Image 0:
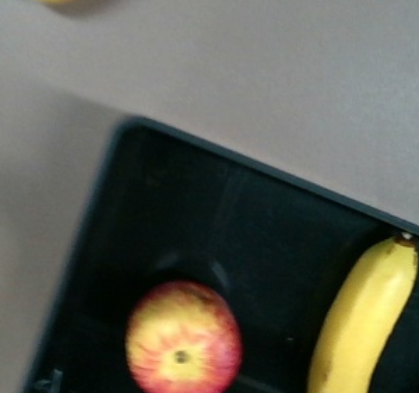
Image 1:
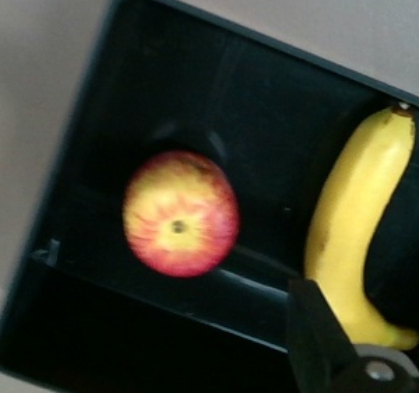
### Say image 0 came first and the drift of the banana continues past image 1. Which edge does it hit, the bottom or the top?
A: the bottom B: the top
B

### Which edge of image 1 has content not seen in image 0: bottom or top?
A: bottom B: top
A

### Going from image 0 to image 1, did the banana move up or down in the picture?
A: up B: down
A

